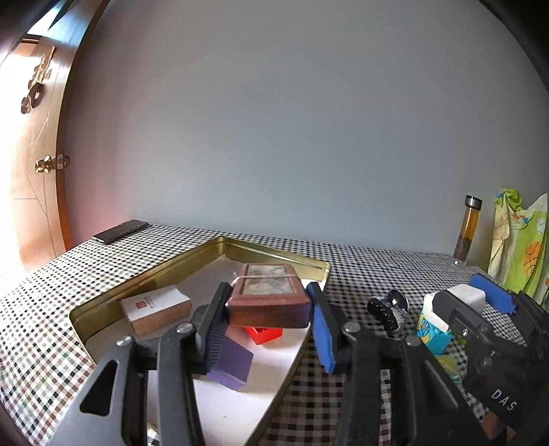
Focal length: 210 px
depth of the surface at (428, 236)
498 mm.
How far does the camera sit from the surface at (367, 128)?
429 mm.
Relative to the camera, is the surface at (130, 293) farther off than the surface at (103, 229)?
No.
Which is the more distant of the surface at (365, 288) and the surface at (358, 400)?
The surface at (365, 288).
please estimate depth for the surface at (341, 241)
526 mm.
What is the Euclidean distance between the surface at (341, 241) and the surface at (358, 400)?
514 mm.
Estimate the real-world distance between the surface at (428, 236) and the surface at (365, 288).
368 mm.
